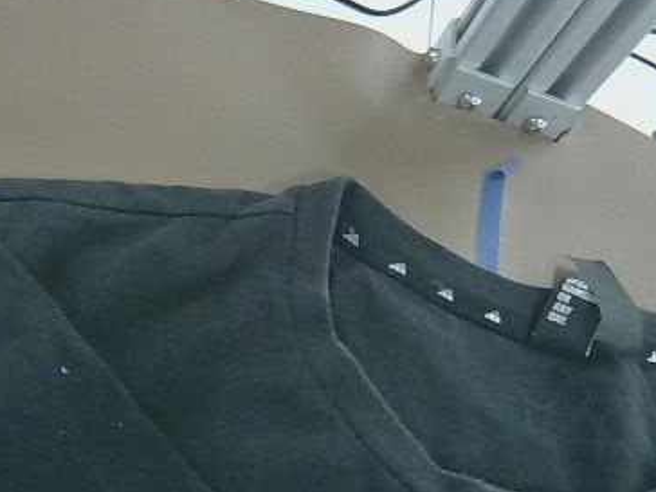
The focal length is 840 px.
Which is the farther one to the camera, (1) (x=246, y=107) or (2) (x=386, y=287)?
(1) (x=246, y=107)

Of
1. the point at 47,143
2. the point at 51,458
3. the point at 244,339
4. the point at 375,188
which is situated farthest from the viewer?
the point at 375,188

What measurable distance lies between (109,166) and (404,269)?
0.12 metres

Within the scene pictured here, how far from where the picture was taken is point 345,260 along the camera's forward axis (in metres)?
0.31

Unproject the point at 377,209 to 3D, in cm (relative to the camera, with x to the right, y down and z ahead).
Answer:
(1.9, -1.4, 32.3)

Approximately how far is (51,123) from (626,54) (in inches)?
8.89

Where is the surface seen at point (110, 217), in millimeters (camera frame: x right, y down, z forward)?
(-73, -10, 281)

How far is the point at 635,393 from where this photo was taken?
1.053 feet

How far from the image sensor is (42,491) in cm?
23.4

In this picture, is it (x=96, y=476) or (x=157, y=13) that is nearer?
(x=96, y=476)

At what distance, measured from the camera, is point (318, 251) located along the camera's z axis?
0.30 meters

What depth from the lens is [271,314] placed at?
0.28 meters

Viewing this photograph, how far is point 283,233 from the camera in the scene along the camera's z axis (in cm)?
30.2

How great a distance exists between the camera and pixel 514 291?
1.078 ft

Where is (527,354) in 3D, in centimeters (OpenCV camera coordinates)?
(7.5, 4.1, 31.9)

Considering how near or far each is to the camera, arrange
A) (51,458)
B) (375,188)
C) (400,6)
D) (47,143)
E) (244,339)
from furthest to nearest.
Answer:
(400,6), (375,188), (47,143), (244,339), (51,458)

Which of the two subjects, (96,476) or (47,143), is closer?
(96,476)

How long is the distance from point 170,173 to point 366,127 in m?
0.09

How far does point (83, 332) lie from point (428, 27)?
0.39m

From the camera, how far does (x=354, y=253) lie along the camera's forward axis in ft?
1.04

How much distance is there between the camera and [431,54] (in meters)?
0.37

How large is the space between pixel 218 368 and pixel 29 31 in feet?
0.52
